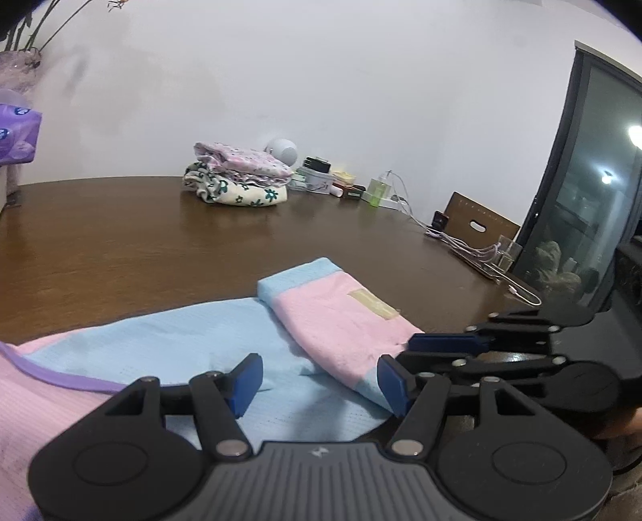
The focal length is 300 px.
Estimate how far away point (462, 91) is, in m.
1.280
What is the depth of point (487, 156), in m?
1.390
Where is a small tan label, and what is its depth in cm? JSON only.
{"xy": [377, 306], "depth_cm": 25.0}
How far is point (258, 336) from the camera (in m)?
0.212
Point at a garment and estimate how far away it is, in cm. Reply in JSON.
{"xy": [212, 187], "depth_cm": 45.1}
